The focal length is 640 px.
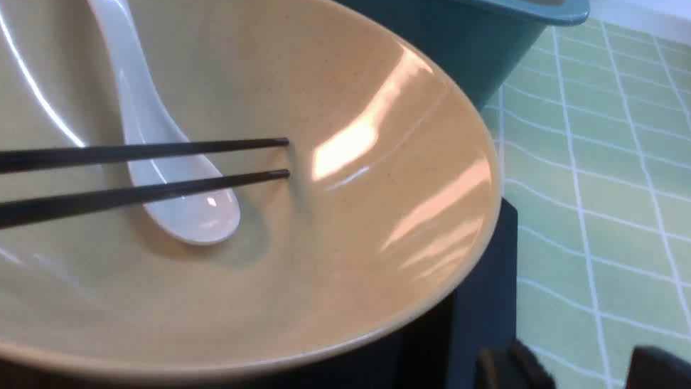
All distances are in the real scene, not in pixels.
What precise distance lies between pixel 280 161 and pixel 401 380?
11.4 cm

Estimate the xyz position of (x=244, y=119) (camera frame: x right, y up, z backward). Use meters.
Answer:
(-0.046, 0.035, -0.299)

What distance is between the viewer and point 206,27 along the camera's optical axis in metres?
0.290

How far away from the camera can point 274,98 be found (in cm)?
29.7

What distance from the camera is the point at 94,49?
0.280 metres

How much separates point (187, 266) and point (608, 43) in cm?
42.7

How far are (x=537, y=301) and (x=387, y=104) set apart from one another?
117mm

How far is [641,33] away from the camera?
0.575 metres

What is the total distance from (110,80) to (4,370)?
0.127 metres

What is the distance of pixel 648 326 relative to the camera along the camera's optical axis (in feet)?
0.993

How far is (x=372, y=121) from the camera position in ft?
0.924

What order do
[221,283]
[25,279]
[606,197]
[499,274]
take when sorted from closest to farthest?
[25,279], [221,283], [499,274], [606,197]

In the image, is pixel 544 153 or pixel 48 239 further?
pixel 544 153

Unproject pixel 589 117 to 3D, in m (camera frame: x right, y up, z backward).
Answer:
(0.166, 0.052, -0.445)

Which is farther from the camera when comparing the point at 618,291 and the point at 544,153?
the point at 544,153

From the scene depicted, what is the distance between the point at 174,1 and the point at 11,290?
0.475 ft

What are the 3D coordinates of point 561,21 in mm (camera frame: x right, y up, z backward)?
(106, 85, -325)

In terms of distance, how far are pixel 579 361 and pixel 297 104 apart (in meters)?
0.168

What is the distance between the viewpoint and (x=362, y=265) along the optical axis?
0.247 meters

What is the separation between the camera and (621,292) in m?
0.317

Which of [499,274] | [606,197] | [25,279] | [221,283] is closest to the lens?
[25,279]

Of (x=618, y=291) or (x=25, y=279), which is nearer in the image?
(x=25, y=279)

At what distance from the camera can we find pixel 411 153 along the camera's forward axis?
264 mm
